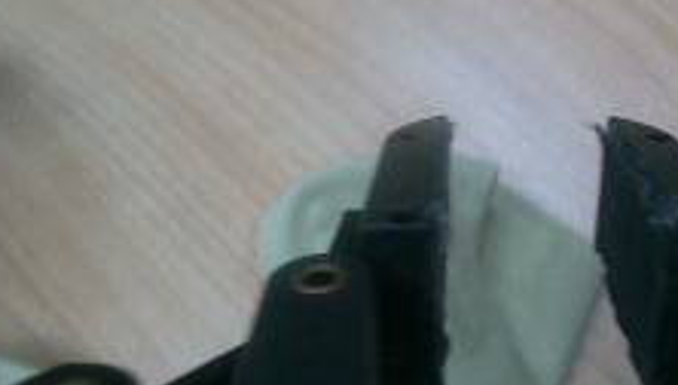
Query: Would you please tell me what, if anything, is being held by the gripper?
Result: The gripper does not appear to be holding anything, as its jaws are apart.
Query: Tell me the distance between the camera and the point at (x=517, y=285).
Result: 173 mm
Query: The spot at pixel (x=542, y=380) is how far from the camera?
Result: 162 mm
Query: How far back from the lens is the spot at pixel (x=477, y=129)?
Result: 195 mm
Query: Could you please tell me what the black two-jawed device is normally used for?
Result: Grasping and picking up objects
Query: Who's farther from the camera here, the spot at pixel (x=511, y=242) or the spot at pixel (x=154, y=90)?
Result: The spot at pixel (x=154, y=90)
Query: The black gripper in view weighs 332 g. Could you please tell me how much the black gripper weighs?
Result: The black gripper weighs 332 g.
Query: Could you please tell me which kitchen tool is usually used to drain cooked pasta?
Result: A colander
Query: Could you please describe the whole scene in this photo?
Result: A black two-jawed gripper reaches over a light wood-grain surface, with its jaws open. Below it lies a piece of pale green fabric, and a little more pale green material shows at the bottom left corner. The picture is somewhat blurry.
